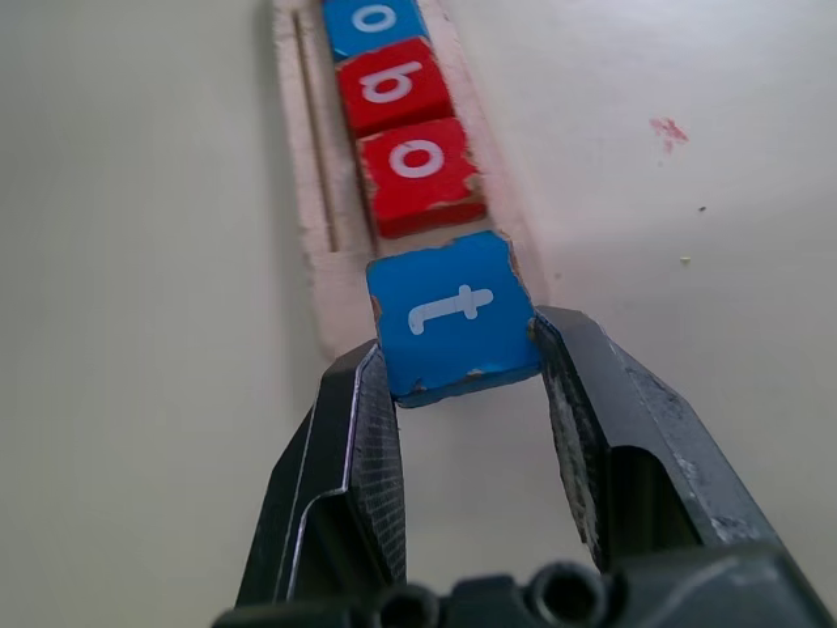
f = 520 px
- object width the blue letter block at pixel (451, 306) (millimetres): 30
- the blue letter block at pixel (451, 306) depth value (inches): 4.0
